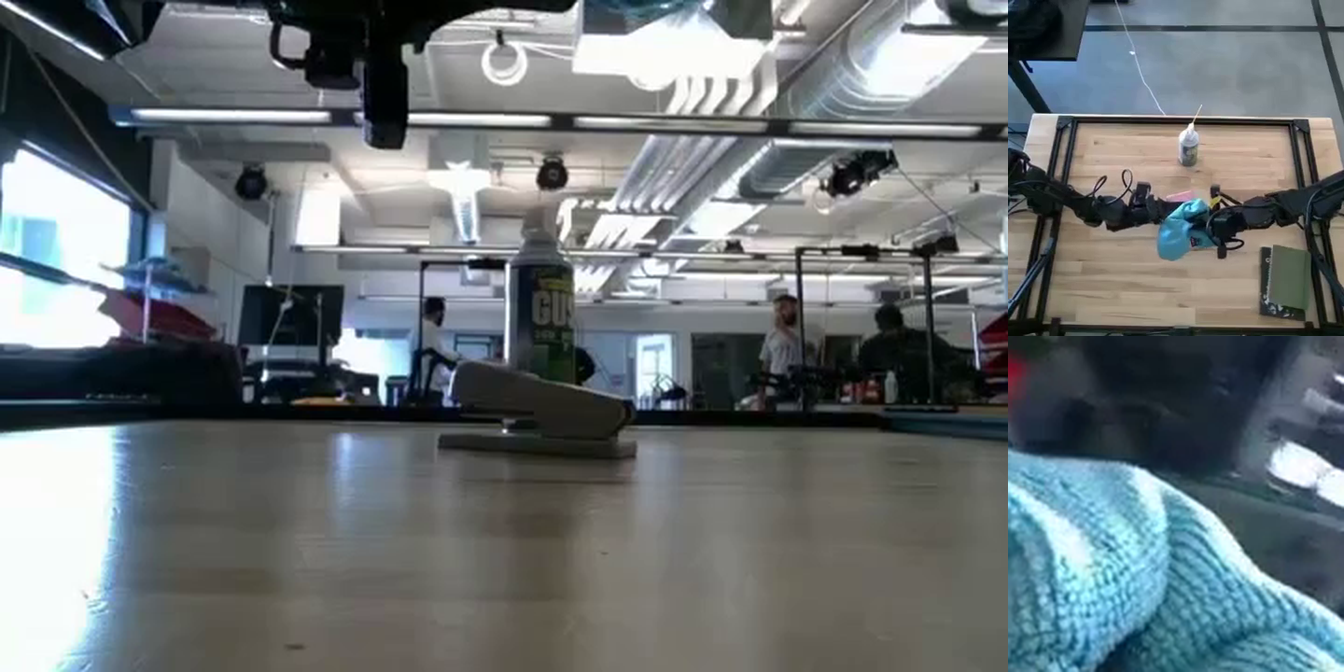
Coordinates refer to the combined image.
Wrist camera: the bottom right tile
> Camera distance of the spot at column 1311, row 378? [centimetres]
18.2cm
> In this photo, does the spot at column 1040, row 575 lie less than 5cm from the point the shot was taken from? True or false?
false
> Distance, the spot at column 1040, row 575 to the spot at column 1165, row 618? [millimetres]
22mm
